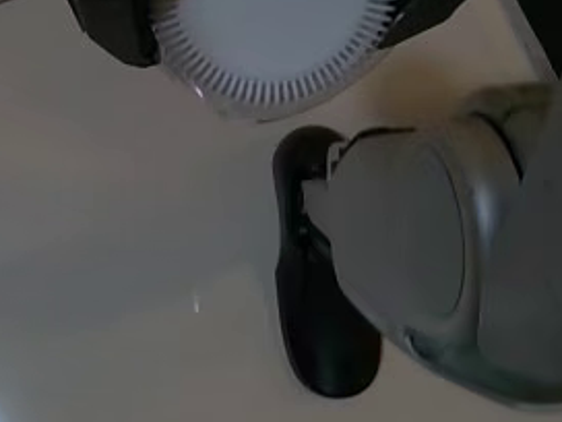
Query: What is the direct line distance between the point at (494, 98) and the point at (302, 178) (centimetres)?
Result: approx 30.0cm
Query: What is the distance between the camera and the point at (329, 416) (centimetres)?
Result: About 57.8cm.
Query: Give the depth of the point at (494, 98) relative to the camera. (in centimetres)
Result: I'd say 27.5cm.
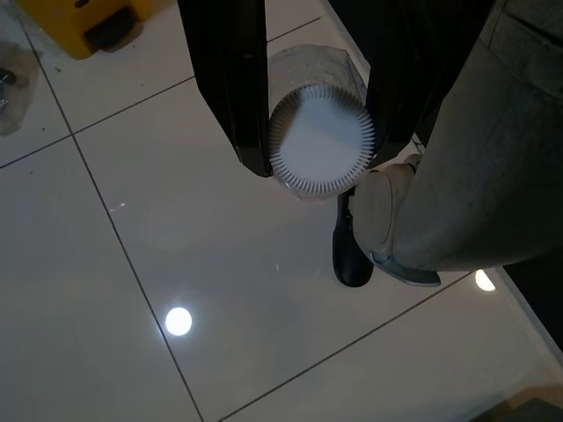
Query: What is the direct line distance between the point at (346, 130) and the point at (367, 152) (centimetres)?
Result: approx 0.9cm
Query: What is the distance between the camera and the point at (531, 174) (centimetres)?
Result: About 14.3cm.
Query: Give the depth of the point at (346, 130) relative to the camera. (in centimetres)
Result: I'd say 9.4cm.
